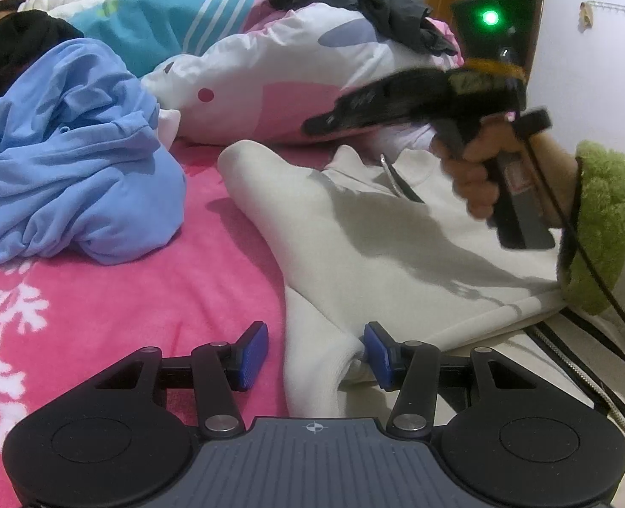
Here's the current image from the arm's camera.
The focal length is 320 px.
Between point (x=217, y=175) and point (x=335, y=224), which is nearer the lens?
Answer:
Point (x=335, y=224)
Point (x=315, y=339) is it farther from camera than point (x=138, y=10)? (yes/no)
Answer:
No
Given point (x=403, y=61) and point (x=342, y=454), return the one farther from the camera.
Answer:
Point (x=403, y=61)
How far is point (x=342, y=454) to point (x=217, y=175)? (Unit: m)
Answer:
About 0.350m
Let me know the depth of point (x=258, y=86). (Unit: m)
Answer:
About 0.339m
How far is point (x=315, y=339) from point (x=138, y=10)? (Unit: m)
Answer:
About 0.519m
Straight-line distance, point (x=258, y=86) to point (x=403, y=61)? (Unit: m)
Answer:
About 0.215m
